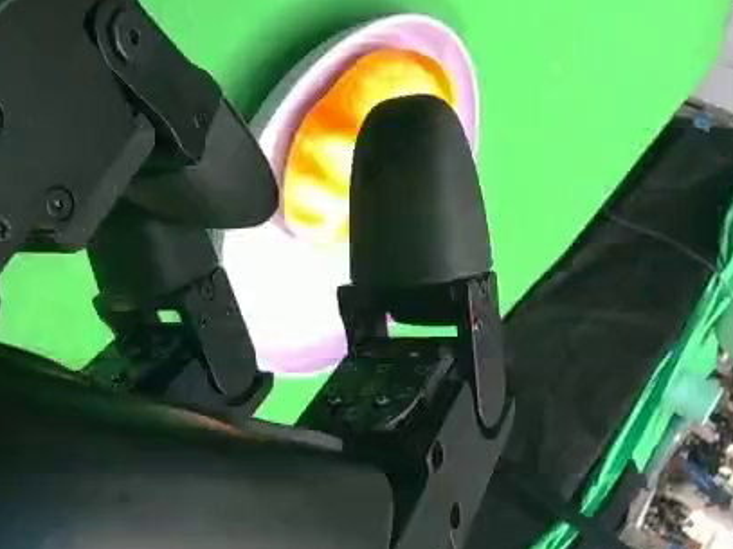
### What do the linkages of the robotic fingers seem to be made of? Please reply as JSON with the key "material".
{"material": "metal"}

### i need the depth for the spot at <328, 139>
It's about 32.2 centimetres away.

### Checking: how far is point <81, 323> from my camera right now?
That's 29.0 centimetres.

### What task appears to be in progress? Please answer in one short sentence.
A robotic hand appears to be handling, or reaching towards, a round dish holding a yellow-orange item.

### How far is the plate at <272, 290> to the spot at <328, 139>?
It's about 8.9 centimetres.

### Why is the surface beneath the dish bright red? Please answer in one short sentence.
The surface beneath the dish is not red; it is bright green.

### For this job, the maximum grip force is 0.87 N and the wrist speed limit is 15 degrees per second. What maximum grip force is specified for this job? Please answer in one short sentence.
The maximum grip force specified is 0.87 N.

